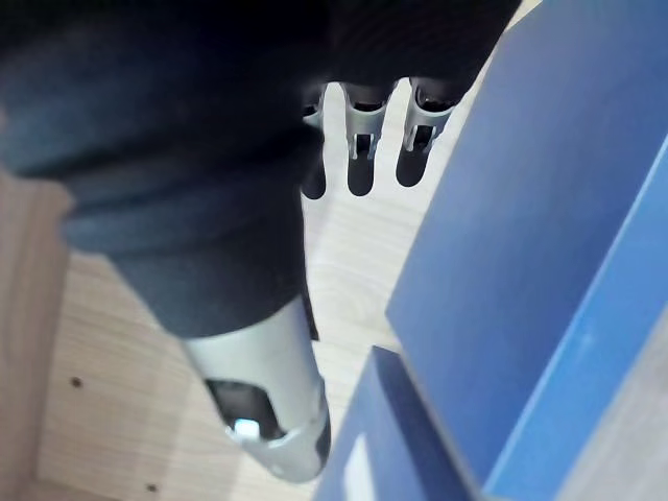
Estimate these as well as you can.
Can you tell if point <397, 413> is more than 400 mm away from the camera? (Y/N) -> N.
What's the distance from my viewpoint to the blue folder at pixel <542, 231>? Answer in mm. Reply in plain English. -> It's 161 mm away.
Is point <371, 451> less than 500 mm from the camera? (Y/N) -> Y.
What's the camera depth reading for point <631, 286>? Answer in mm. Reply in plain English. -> Depth: 123 mm.
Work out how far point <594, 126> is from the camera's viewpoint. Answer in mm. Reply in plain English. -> The camera is 148 mm from point <594, 126>.
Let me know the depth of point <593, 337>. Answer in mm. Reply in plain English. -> 127 mm.
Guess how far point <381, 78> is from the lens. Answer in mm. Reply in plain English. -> I'd estimate 68 mm.
